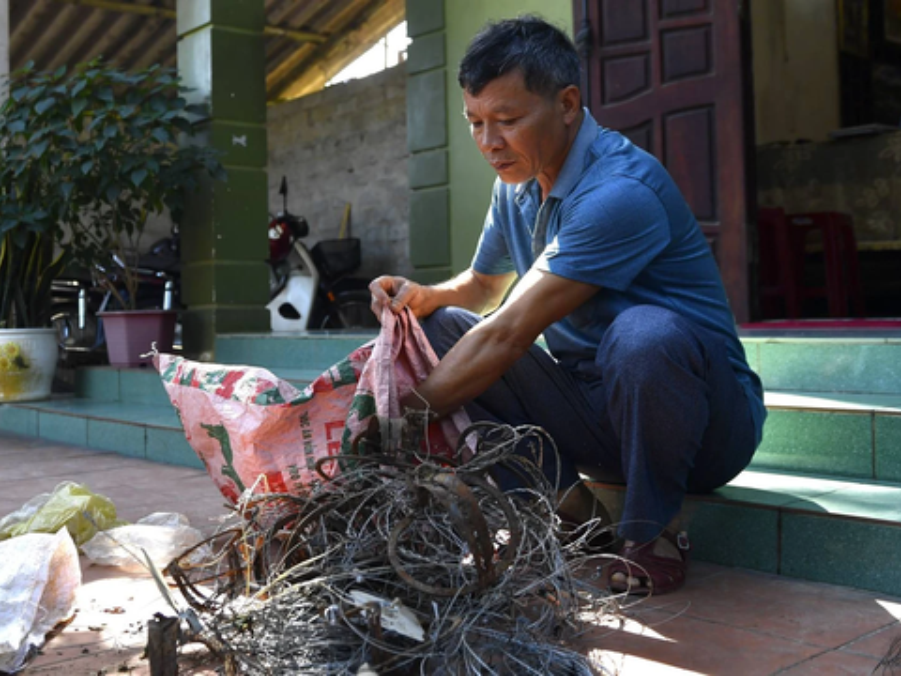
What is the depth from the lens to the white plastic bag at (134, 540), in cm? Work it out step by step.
Edges: (91, 564), (195, 528)
Real size across the line of sight ≈ 26.1 cm
Apparent size = √((195 − 91)² + (564 − 528)²) = 110 px
Focal length ≈ 960 px
Depth = focal length × real size / apparent size = 960 × 26.1 / 110 = 227.8 cm
